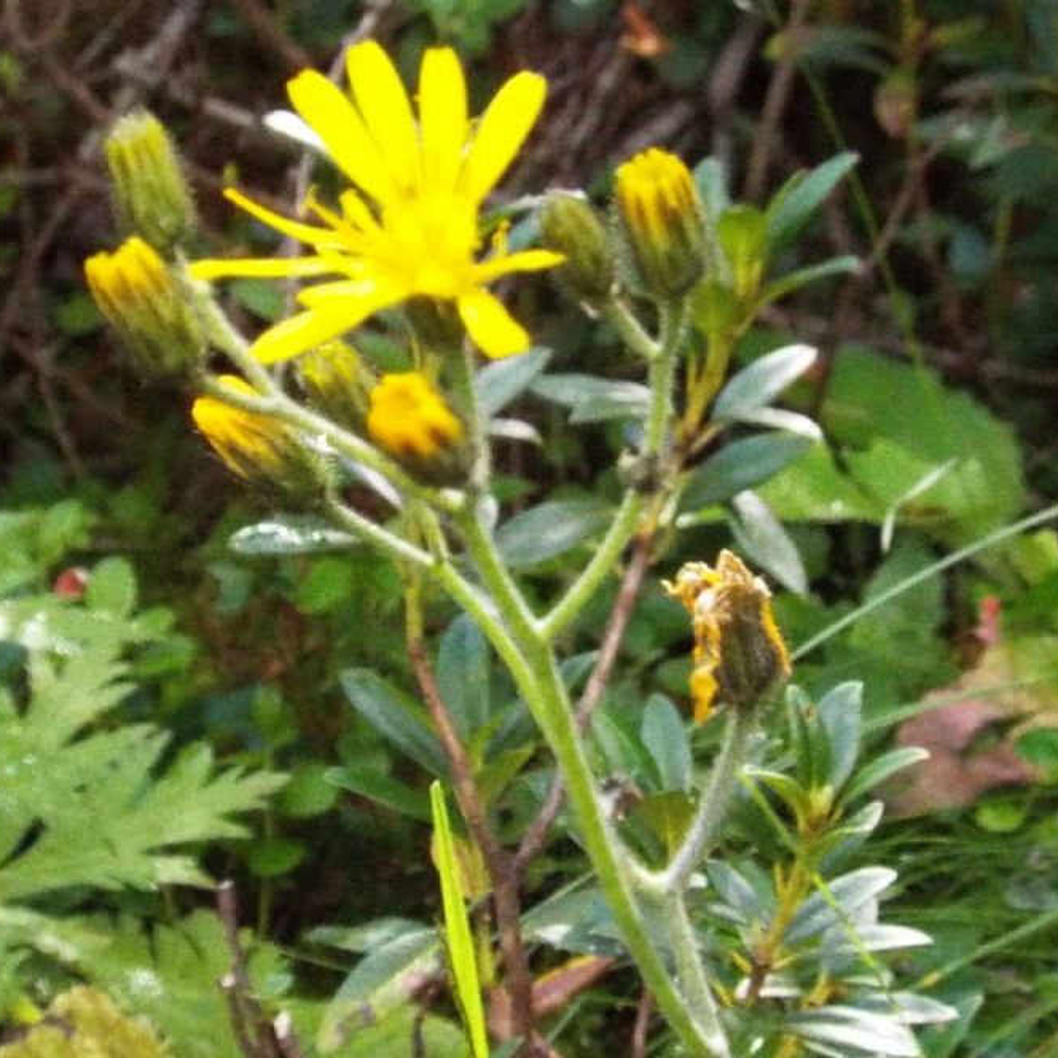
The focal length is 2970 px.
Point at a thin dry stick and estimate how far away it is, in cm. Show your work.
Pixel: (588, 697)
Edge pixels: (520, 881), (650, 539)
Size in the image = √((650 - 520)² + (881 - 539)²) = 366 px
True size ≈ 4.2 cm
Depth = focal length · true size / size in the image = 2970 · 4.2 / 366 = 34.1 cm
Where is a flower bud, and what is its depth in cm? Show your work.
Pixel: (730, 636)
Edge pixels: (717, 556), (746, 709)
Size in the image = √((746 - 717)² + (709 - 556)²) = 156 px
True size ≈ 1.5 cm
Depth = focal length · true size / size in the image = 2970 · 1.5 / 156 = 28.6 cm
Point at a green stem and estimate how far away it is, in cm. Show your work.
Pixel: (634, 494)
Edge pixels: (552, 636), (679, 313)
Size in the image = √((679 - 552)² + (636 - 313)²) = 347 px
True size ≈ 3.4 cm
Depth = focal length · true size / size in the image = 2970 · 3.4 / 347 = 29.1 cm
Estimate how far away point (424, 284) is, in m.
0.276
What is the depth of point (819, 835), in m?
0.313
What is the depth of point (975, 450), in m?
0.485
